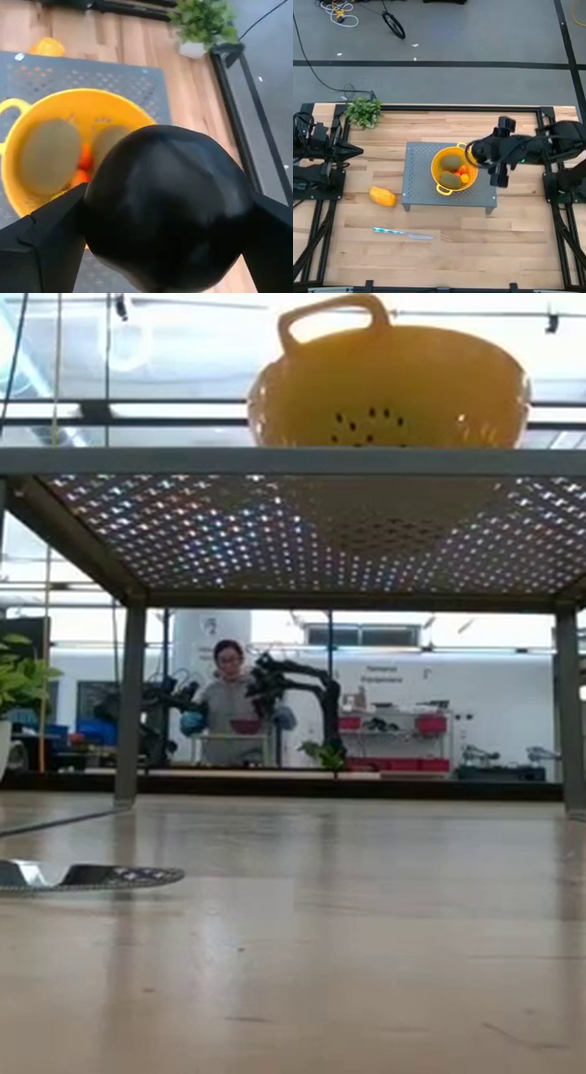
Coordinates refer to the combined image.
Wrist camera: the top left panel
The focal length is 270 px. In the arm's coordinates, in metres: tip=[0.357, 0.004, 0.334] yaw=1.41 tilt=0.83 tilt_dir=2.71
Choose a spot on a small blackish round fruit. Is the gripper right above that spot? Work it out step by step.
Small blackish round fruit: pixel (165, 207)
Spot straight below the gripper: (165, 193)
Gap right in the picture ≈ -0.012 m
Gap up in the picture ≈ -0.013 m
Picture right, in the arm's axes = (cos(yaw), sin(yaw)) = (cos(1.41), sin(1.41)) = (0.160, 0.987)
Picture up, in the arm's axes = (-sin(yaw), cos(yaw)) = (-0.987, 0.160)
Move = gap right · picture right + gap up · picture up = -0.012 · (0.160, 0.987) + (-0.013) · (-0.987, 0.160) = (0.011, -0.014) m
Goal = tip + move = (0.357, 0.004) + (0.011, -0.014) = (0.368, -0.010) m
Distance to move = √(0.011² + (-0.014)²) = 0.018 m
Lined up (within 0.02 m)? 0.018 < 0.02, so yes
